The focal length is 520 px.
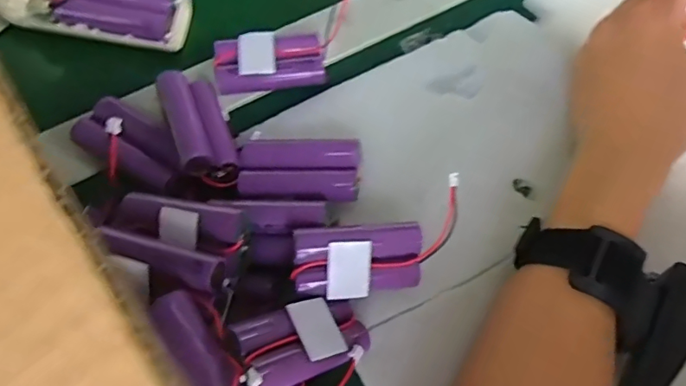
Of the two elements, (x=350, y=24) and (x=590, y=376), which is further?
(x=350, y=24)

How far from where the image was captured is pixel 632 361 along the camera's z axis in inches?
9.39

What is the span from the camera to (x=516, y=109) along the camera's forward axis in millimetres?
325

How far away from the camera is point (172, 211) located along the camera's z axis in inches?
10.44

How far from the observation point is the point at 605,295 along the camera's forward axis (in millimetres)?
224

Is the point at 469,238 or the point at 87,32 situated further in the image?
the point at 87,32

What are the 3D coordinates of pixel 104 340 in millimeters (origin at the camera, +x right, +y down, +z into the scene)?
(-43, 27, 96)

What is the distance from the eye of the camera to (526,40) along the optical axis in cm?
34.5

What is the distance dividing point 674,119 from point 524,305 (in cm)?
12.6

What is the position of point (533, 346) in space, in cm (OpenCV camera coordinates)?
(10.0, 8.1, 26.2)

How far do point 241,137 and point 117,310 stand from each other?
22.9 cm

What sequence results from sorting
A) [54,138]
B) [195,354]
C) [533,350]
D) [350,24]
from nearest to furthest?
[195,354] < [533,350] < [54,138] < [350,24]

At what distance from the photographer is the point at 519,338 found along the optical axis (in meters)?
0.266

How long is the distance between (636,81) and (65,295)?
0.899ft

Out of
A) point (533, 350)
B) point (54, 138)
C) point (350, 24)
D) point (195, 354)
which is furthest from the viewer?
point (350, 24)

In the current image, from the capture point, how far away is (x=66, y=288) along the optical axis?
0.329ft

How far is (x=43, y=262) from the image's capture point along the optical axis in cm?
10.3

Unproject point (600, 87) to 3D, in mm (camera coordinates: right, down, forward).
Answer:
(139, -57, 272)

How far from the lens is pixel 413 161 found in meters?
0.308

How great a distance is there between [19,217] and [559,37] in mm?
336

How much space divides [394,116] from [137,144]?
0.151 metres

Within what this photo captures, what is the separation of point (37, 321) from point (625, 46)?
0.918 ft

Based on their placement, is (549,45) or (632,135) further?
(549,45)
